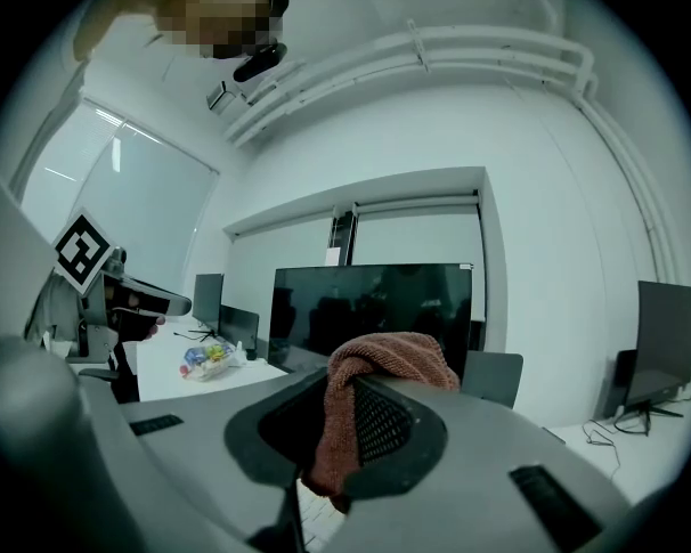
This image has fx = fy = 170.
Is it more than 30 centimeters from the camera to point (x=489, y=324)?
yes

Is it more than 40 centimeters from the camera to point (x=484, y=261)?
yes

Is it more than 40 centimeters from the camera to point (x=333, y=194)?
yes

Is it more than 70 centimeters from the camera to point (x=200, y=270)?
yes

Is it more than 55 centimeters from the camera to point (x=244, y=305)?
yes

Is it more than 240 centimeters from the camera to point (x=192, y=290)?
no

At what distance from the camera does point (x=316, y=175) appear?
about 106.5 centimeters

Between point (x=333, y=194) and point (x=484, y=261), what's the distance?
about 90.2 centimeters

